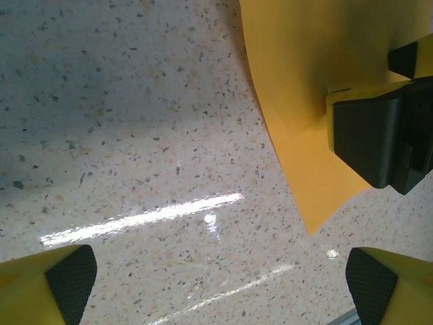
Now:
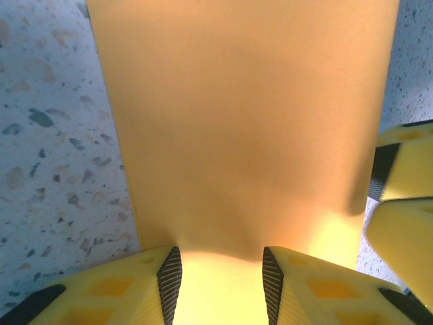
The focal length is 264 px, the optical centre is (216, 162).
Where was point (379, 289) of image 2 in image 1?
on the gripper
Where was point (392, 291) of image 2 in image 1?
on the gripper
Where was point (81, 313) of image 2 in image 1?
on the gripper
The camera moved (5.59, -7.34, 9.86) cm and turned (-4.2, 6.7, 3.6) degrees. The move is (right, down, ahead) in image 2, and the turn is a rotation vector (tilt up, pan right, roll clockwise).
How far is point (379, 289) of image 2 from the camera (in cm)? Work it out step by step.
Same point in image 1: it moves with the camera, so can't triangulate
Depth by eye ~ 6.2 cm
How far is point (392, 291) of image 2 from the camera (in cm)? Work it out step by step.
Same point in image 1: it moves with the camera, so can't triangulate
Depth by eye ~ 6.1 cm
